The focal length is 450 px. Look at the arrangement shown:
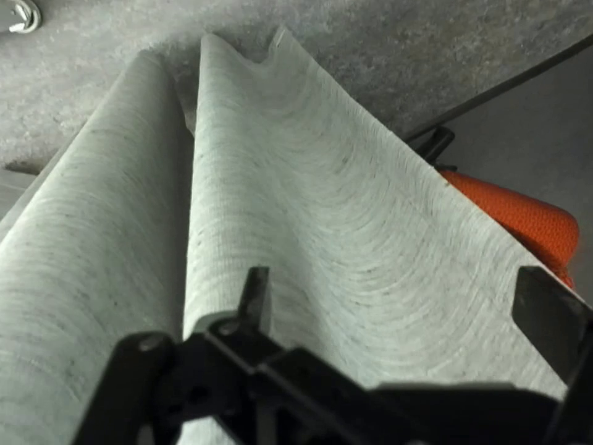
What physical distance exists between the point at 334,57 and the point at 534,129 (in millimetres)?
668

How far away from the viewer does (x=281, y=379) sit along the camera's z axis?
89 millimetres

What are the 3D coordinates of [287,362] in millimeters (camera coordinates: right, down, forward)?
(-2, 29, 95)

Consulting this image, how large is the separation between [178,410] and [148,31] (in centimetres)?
128.2

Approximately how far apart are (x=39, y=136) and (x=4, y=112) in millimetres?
101

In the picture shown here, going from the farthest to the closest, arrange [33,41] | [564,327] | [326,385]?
[33,41] → [564,327] → [326,385]

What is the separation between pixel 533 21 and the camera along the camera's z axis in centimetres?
132.3

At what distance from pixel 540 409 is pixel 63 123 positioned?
4.680 feet

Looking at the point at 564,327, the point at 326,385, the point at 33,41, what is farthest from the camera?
the point at 33,41

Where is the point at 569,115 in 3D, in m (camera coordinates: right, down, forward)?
(0.851, -0.335, 1.402)

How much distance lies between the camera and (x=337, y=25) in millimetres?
1261

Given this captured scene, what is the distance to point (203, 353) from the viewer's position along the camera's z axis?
0.113 meters

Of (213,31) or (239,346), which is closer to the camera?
(239,346)

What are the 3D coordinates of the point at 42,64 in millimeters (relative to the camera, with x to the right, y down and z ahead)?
(-672, -418, 1214)

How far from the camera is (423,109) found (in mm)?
1397

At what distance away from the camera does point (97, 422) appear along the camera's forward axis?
0.280ft

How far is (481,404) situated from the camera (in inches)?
3.57

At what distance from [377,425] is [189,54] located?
51.75 inches

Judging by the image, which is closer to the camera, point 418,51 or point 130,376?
point 130,376

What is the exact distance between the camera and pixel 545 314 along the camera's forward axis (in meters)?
0.137

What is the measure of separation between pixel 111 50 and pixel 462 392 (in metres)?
1.339

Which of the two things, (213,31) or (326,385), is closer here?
(326,385)

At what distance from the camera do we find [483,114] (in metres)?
1.368
